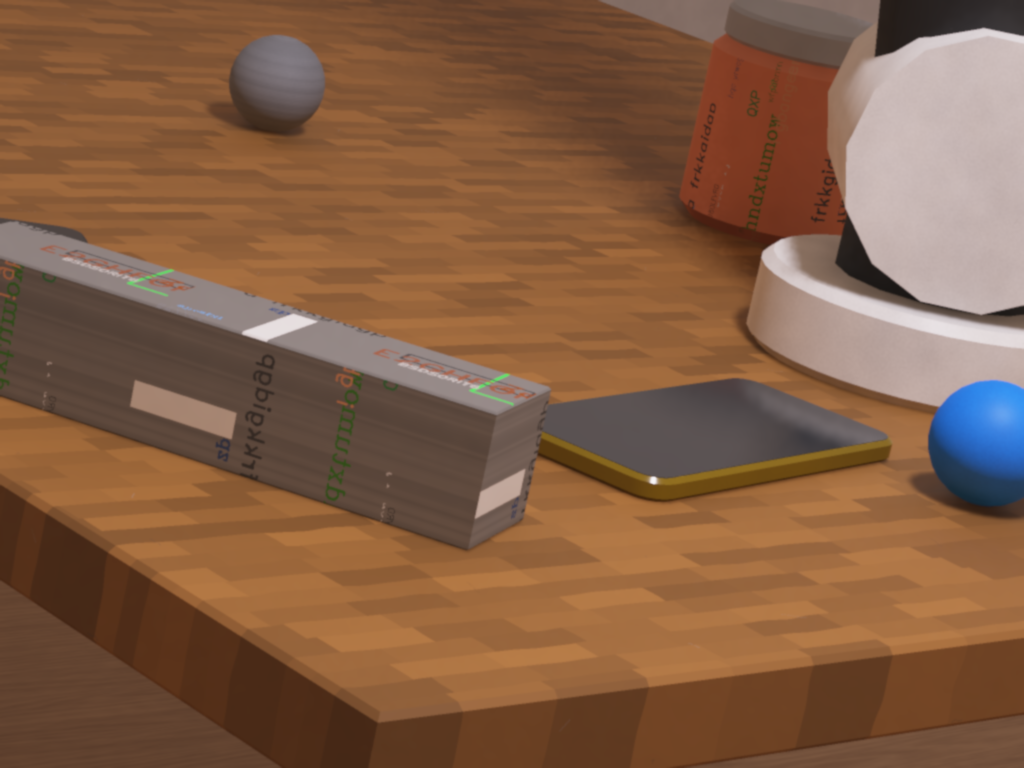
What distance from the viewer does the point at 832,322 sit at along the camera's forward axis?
1.296 meters

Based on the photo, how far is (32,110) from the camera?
4.842 feet

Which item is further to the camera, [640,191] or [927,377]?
[640,191]

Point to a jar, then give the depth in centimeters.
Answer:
[769, 123], 150.3 centimeters

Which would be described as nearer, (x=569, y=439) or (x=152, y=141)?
(x=569, y=439)

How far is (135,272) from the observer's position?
1.076 meters

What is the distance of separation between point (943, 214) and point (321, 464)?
342 mm

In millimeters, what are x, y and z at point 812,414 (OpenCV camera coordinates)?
(107, 11, 1222)

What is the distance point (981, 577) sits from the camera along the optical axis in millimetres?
1102

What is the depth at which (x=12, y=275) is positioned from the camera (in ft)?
3.483

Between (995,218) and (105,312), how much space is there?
38.3 cm

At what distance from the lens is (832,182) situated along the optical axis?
1.513 m

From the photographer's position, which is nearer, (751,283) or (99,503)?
(99,503)

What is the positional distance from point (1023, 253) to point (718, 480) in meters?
0.215

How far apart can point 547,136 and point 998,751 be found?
1432 mm

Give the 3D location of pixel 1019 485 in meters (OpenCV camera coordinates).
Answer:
(0.172, 0.034, 1.165)

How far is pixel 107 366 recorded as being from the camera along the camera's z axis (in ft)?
3.460

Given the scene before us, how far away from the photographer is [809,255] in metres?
1.349
